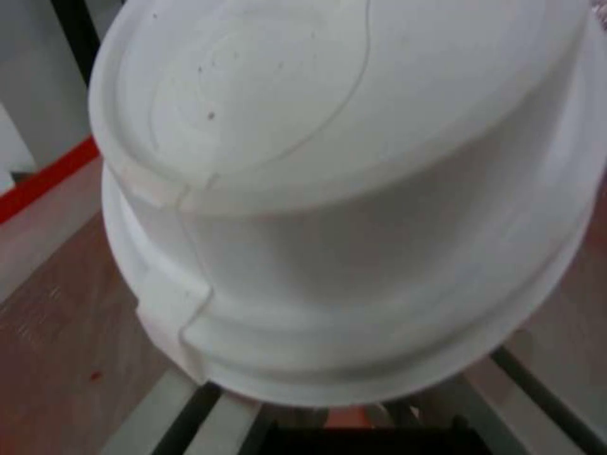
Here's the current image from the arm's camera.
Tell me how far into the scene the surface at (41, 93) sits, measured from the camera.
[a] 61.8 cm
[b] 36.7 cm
a

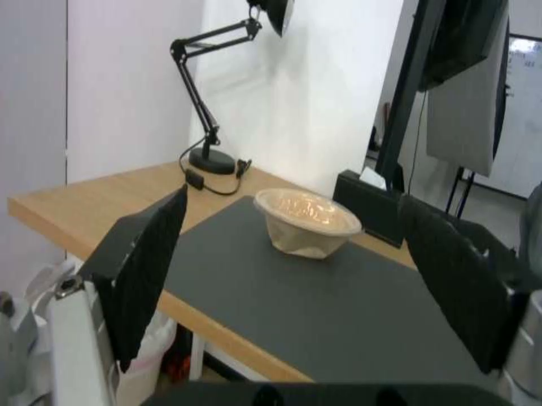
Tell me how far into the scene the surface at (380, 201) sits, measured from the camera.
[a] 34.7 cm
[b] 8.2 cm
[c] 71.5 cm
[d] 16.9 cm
c

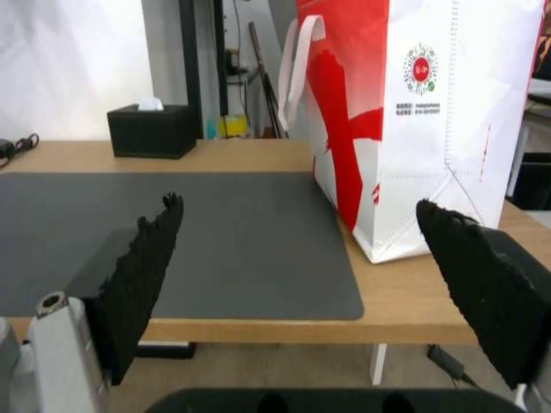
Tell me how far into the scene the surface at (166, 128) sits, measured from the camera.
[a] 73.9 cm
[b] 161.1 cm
a

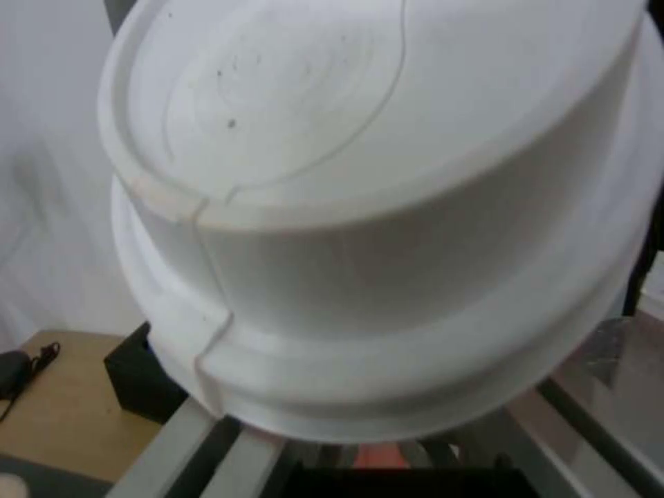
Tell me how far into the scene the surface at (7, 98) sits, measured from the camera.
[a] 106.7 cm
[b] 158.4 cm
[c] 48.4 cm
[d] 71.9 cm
d

